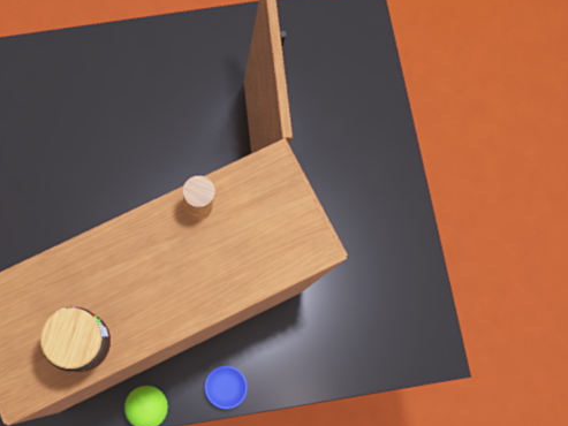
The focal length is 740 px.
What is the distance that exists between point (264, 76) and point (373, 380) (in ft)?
2.020

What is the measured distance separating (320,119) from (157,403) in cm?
65.4

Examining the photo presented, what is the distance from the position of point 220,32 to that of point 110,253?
0.694m

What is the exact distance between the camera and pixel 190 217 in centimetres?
102.9

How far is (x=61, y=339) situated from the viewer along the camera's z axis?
881 mm

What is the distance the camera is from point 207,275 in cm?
102.0

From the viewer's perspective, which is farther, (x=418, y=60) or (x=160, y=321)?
(x=418, y=60)

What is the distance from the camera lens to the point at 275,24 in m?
1.117

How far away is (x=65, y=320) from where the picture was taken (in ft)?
2.908

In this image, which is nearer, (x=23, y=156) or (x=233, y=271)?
(x=233, y=271)

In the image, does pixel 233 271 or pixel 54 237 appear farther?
pixel 54 237

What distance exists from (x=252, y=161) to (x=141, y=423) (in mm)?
545

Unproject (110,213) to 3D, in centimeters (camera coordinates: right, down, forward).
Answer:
(-34.2, 0.1, 142.8)

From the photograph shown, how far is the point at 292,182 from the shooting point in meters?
1.066

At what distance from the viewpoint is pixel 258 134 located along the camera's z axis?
1.352m

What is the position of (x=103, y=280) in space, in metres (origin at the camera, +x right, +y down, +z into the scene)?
(-0.250, 0.093, 1.000)

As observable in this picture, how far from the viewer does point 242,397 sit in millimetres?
1364
